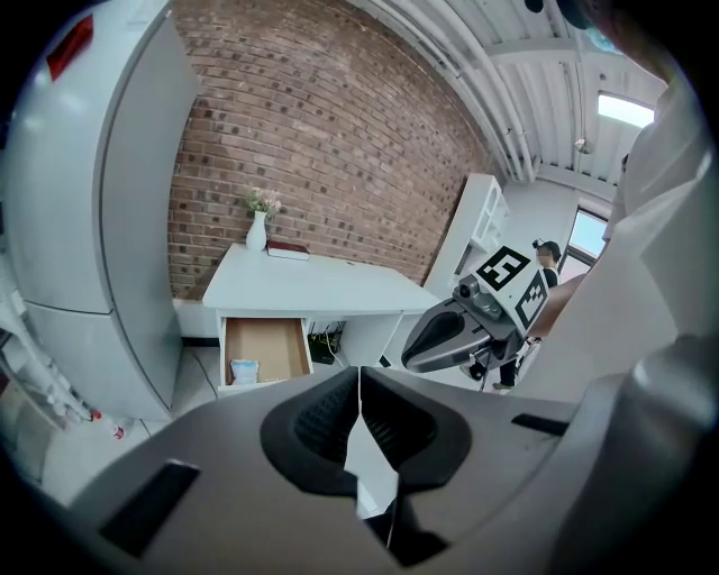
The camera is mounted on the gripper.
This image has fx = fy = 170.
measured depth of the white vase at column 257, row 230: 81.5 cm.
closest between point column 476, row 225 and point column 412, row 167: Point column 412, row 167.
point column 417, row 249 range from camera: 165.5 cm.
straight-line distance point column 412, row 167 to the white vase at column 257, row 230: 122.4 cm.
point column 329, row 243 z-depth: 117.6 cm.
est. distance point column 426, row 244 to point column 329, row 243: 104.4 cm.
